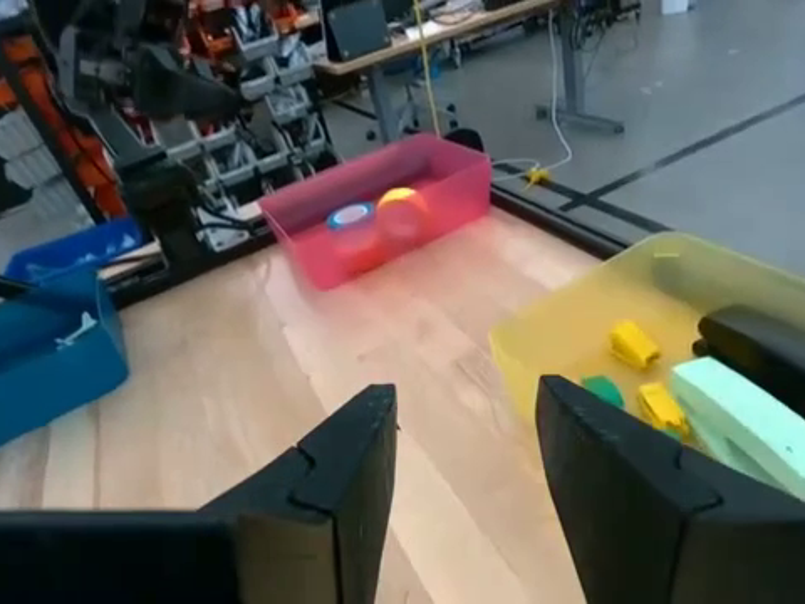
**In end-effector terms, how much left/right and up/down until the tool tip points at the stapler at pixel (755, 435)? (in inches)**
6.9 inches right, 4.4 inches down

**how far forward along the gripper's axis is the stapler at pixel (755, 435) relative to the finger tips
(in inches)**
6.0 inches

